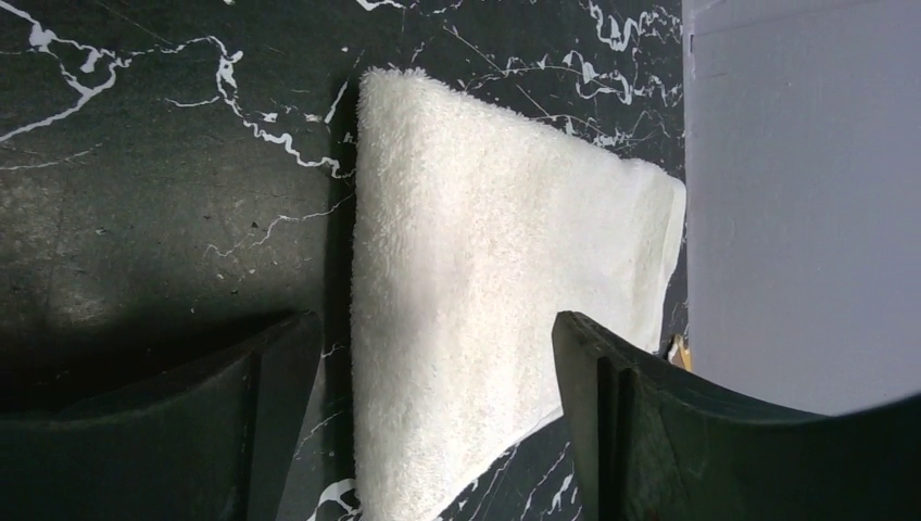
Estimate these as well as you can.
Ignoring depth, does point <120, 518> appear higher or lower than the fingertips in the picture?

lower

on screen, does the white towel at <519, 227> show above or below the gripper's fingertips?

above

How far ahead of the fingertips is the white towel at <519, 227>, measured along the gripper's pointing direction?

approx. 7.0 centimetres

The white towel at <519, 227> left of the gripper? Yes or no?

no

